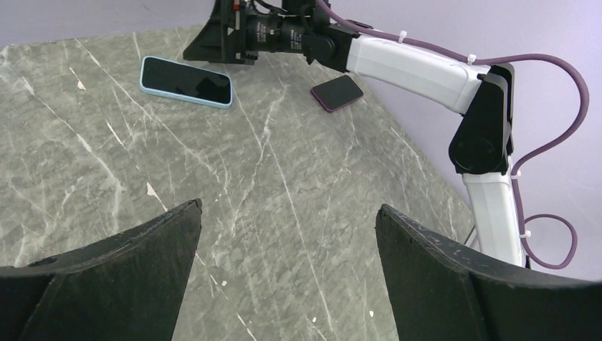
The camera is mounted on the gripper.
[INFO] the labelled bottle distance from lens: Not visible.
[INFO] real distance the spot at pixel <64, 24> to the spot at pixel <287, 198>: 43.3 centimetres.
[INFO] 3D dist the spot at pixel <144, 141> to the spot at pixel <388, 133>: 53.9 centimetres.
